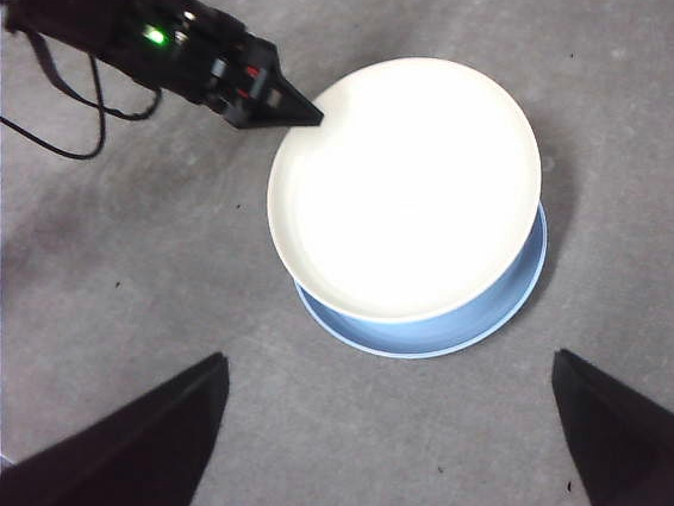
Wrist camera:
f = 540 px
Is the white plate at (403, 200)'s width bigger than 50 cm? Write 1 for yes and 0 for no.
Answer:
0
